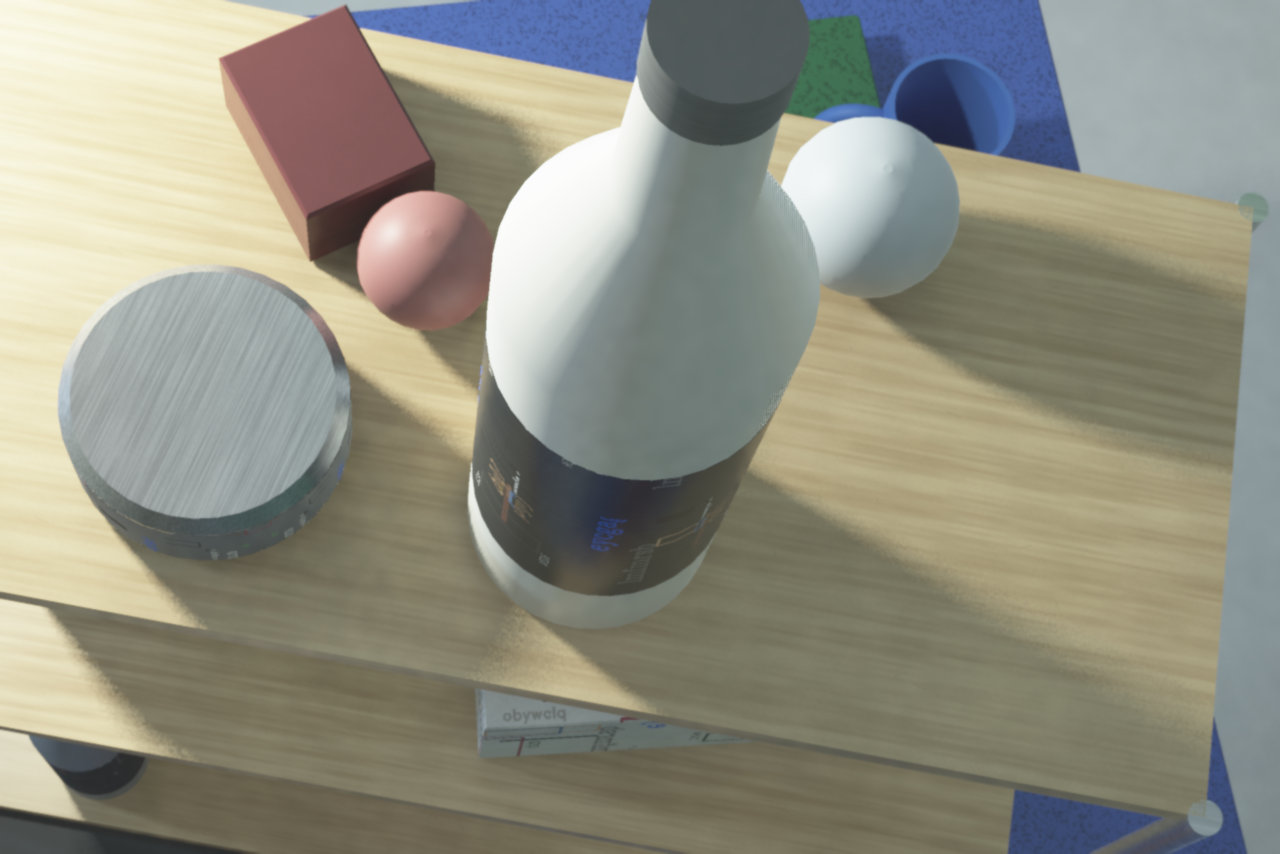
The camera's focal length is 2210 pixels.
how far away is the surface at 758,845 from the camera in this shot
Tell me briefly.
That's 89.6 cm.
how far away is the surface at 464,200 from the camera in this shot
Tell me briefly.
That's 71.3 cm.
how far away is the block at 325,128 from the camera in this shot
Tell me briefly.
That's 67.8 cm.
how far away is the ball at 874,205 from the camera in this shot
Tell me briefly.
That's 66.7 cm.
